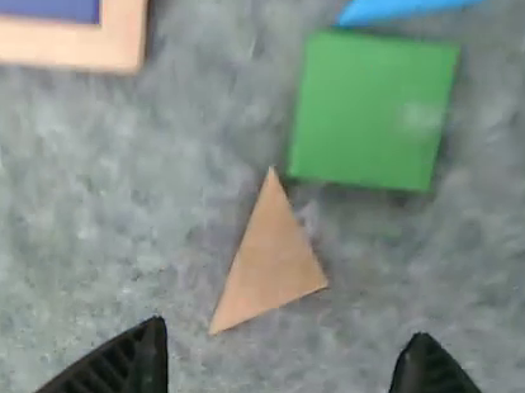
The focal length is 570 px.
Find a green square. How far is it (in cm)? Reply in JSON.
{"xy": [373, 94], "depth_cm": 13.7}
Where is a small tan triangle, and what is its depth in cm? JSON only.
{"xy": [275, 271], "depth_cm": 15.4}
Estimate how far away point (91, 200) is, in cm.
15.1
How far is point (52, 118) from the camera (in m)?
0.145
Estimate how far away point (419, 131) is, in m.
0.140
